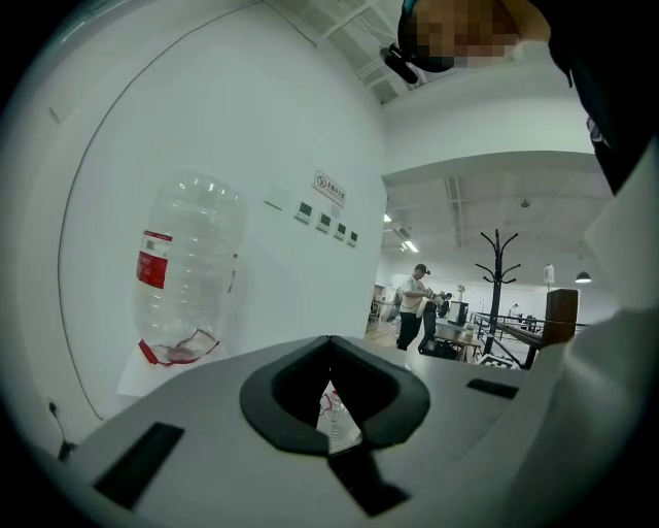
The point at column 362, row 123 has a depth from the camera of 1.04 m.
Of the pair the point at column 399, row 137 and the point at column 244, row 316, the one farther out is the point at column 399, row 137.
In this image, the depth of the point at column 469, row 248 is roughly 3.96 m.
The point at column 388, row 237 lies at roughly 4.27 m from the camera.
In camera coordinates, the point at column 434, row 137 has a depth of 0.94 m.
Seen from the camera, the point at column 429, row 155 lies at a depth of 0.95 m.
